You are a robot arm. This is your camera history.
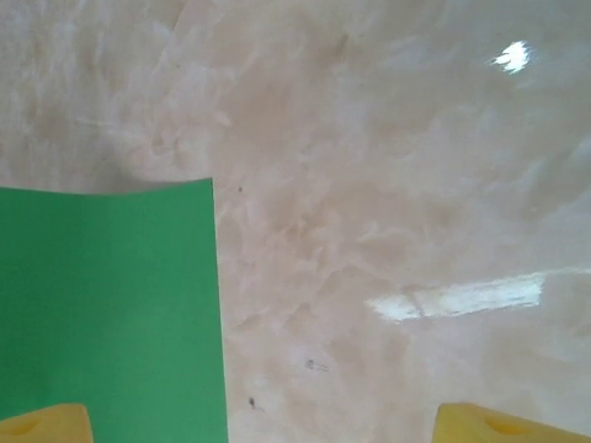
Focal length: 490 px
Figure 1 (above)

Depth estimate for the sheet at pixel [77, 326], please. 11.5 inches
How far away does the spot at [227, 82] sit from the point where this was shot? 11.0 inches
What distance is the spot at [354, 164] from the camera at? 8.8 inches
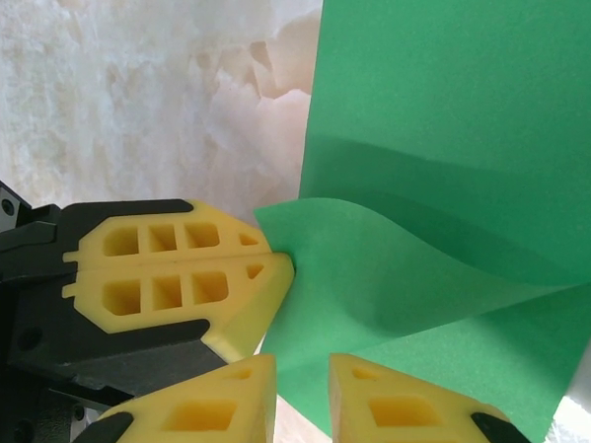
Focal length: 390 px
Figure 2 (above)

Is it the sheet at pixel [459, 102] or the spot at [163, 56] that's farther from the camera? the spot at [163, 56]
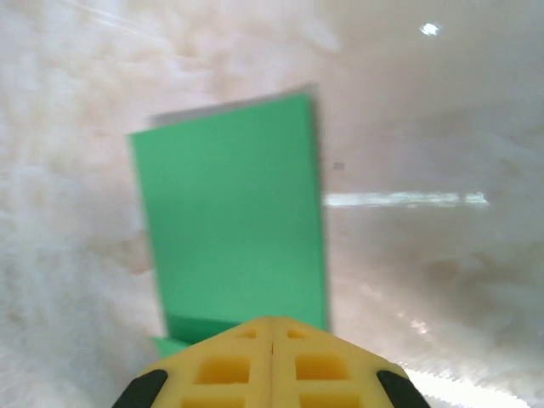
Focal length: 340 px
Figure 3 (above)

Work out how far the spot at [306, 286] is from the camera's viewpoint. 5.0 inches
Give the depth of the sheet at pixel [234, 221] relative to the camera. 5.7 inches
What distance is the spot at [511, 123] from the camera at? 3.4 inches
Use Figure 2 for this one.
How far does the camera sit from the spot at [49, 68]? 11.9 inches
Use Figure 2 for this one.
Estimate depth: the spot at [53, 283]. 4.1 inches
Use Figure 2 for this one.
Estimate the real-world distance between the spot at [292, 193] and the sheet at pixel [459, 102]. 2.6 inches
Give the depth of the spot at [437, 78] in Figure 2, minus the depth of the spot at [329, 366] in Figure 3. 1.2 inches
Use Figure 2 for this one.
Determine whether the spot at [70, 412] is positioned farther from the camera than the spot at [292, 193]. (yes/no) no
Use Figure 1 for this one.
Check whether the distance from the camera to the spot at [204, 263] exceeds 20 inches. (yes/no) no
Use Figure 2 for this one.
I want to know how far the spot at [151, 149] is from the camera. 8.3 inches
